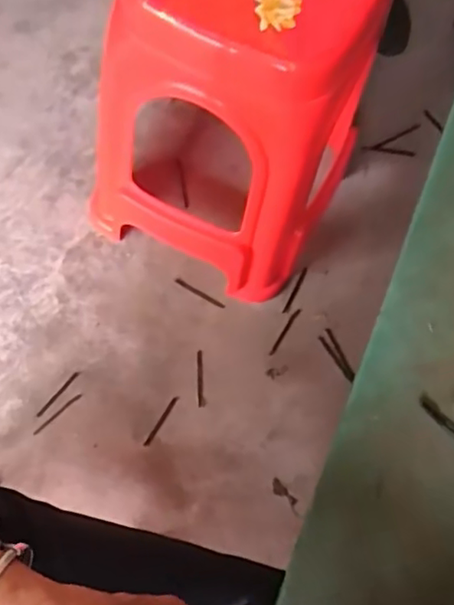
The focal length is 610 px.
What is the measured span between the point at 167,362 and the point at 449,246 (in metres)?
0.64

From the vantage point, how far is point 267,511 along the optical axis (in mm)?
1008

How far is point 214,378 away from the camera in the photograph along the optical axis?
108.0cm

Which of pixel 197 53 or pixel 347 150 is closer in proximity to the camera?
pixel 197 53

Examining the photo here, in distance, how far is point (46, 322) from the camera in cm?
108.1

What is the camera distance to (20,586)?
0.859 feet

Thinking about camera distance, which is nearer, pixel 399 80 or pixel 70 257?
pixel 70 257

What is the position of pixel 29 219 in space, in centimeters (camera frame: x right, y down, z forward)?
(-37.8, -15.2, 117.0)

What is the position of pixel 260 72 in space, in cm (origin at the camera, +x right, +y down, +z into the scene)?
(3.4, -25.2, 76.1)

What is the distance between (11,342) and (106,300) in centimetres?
18.7

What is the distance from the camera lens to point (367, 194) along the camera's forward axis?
1.24 metres

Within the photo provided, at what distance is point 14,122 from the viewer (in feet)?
4.02

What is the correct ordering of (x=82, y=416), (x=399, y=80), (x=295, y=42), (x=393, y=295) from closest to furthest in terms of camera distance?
(x=393, y=295)
(x=295, y=42)
(x=82, y=416)
(x=399, y=80)

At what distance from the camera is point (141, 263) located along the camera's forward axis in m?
1.15

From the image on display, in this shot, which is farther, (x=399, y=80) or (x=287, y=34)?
(x=399, y=80)

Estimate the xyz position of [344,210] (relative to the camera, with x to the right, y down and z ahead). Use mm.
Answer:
(214, -160, 1224)

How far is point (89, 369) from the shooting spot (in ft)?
3.44

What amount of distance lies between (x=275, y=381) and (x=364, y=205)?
0.38 meters

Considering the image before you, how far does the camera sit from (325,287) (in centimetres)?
116.1

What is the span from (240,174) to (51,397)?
0.55 m

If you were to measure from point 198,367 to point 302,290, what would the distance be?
24.3cm

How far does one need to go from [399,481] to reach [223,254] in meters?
0.67

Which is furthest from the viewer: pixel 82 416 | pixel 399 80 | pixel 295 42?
pixel 399 80
